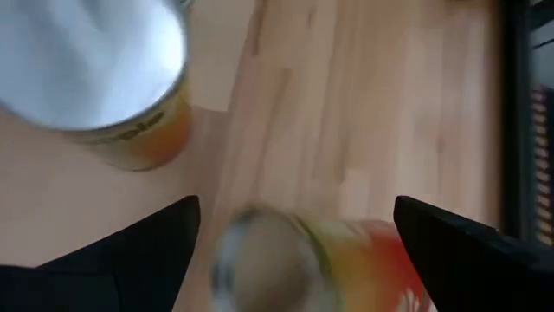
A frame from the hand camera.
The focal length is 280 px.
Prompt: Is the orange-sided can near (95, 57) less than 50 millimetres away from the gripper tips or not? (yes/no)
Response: No

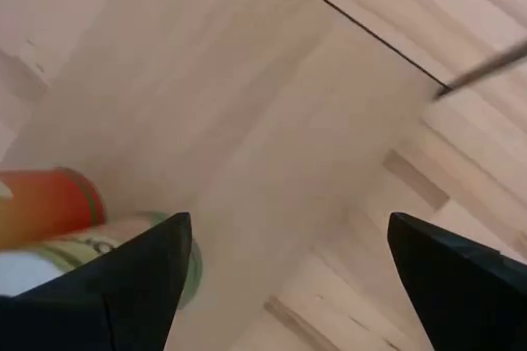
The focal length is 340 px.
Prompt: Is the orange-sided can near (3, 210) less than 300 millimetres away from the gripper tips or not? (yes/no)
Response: Yes

